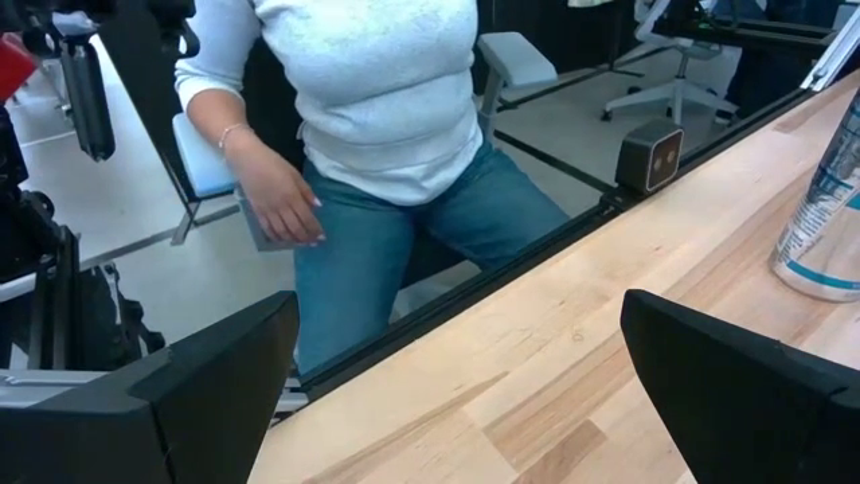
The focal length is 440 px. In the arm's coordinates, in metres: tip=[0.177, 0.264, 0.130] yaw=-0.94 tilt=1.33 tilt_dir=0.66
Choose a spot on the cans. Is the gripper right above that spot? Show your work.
Cans: pixel (823, 231)
Where the gripper would land: below the image
Error right in the image ≈ 0.208 m
Error up in the image ≈ 0.129 m
Image right, in the arm's axes = (cos(yaw), sin(yaw)) = (cos(-0.94), sin(-0.94)) = (0.590, -0.808)
Image up, in the arm's axes = (-sin(yaw), cos(yaw)) = (0.808, 0.590)
Move = error right × image right + error up × image up = 0.208 × (0.590, -0.808) + 0.129 × (0.808, 0.590) = (0.227, -0.092) m
New position = tip + move = (0.177, 0.264) + (0.227, -0.092) = (0.404, 0.172) m
Length of the move = √(0.227² + (-0.092)²) = 0.245 m
Lined up (within 0.02 m)? 0.245 ≥ 0.02, so no
